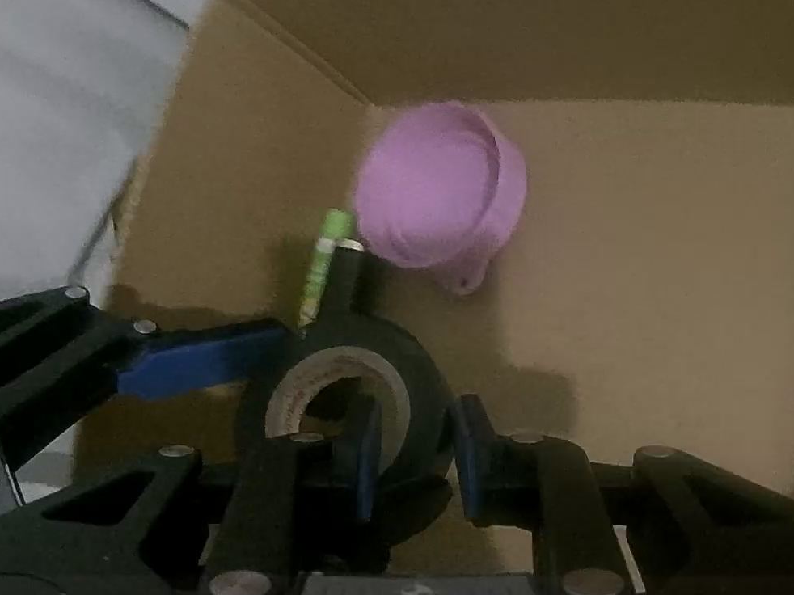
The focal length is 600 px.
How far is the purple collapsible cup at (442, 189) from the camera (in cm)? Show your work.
Actual size ≈ 6.8 cm
Endpoints: (396, 266), (486, 116)
Size in the image = √((486 − 396)² + (266 − 116)²) = 175 px
Distance from the camera = focal length × actual size / size in the image = 600 × 6.8 / 175 = 23.3 cm
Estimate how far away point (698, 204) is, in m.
0.198
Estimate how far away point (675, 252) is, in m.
0.199
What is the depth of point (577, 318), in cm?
21.3
